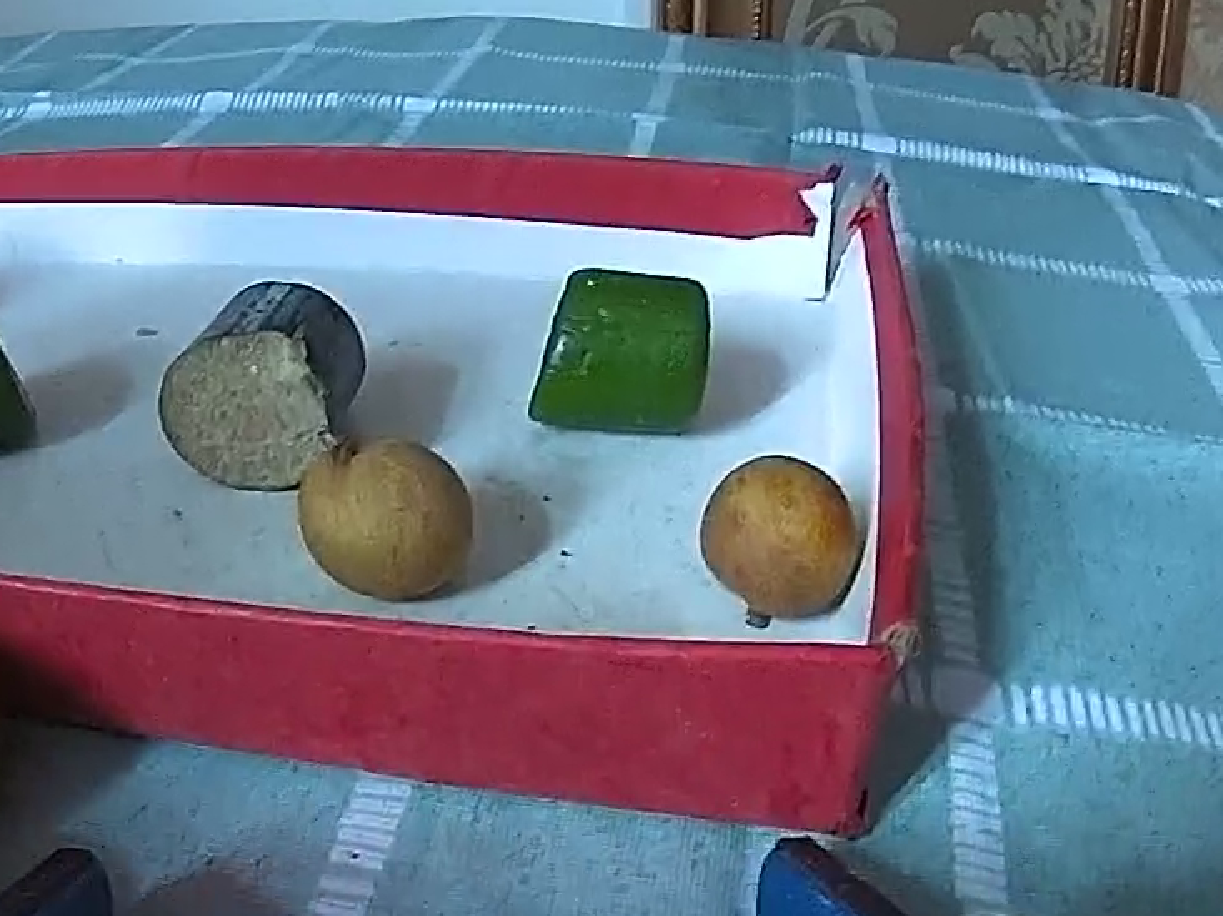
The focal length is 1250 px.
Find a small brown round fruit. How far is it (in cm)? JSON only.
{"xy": [387, 518], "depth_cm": 20.3}
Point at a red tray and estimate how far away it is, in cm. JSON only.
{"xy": [618, 721], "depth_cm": 16.2}
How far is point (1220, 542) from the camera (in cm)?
22.4
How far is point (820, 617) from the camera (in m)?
0.20
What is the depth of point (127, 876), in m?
0.17
